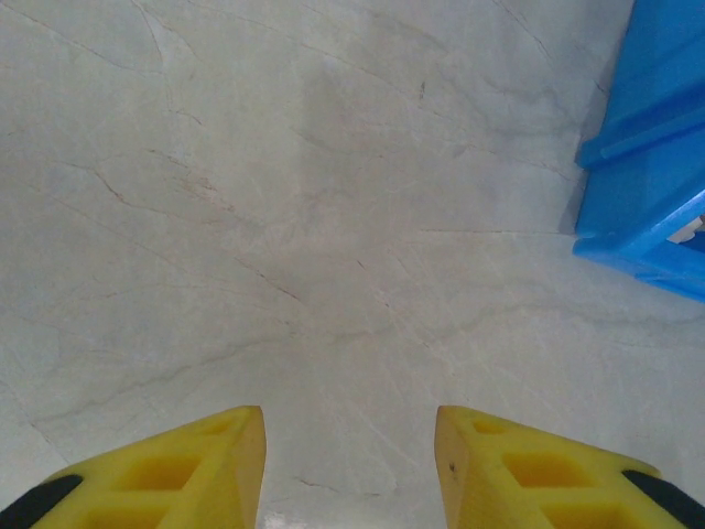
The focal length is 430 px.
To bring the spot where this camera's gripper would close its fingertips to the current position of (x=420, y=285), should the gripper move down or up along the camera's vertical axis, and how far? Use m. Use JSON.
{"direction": "up", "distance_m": 0.024}

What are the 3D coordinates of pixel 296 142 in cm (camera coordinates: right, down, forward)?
(-2.7, -6.9, 24.1)

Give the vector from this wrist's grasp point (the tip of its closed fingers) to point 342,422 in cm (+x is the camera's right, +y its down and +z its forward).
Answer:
(-0.3, 5.2, 14.7)

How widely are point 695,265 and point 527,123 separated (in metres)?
0.12

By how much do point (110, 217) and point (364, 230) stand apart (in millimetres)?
135

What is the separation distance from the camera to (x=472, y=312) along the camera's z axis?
252 millimetres

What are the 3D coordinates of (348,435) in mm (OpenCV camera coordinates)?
(1, 94, 240)

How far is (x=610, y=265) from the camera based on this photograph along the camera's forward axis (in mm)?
233

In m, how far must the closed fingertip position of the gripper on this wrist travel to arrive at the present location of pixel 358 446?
0.16

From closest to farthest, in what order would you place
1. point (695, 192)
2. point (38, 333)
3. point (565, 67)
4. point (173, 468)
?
point (173, 468) < point (695, 192) < point (38, 333) < point (565, 67)

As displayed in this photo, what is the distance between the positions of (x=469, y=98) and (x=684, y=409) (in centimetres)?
23.7

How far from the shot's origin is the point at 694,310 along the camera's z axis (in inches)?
10.78

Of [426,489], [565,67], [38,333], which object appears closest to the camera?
[38,333]

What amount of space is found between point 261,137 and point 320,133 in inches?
1.28

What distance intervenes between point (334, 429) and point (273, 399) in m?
0.04

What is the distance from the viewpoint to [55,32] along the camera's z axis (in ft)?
0.74

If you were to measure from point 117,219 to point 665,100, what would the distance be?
27.8 cm

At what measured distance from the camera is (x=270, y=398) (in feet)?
0.77

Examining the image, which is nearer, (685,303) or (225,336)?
(225,336)

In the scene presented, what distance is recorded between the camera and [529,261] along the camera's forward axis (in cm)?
25.9

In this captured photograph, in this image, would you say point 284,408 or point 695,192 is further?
point 284,408

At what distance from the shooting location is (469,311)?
0.828 ft

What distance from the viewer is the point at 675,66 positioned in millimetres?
215

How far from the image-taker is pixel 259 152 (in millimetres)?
238

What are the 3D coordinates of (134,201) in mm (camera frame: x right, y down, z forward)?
(-112, -34, 228)

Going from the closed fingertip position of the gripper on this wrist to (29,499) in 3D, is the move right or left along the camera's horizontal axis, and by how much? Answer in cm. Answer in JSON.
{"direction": "left", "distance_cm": 4.3}

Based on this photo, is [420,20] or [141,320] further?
[420,20]
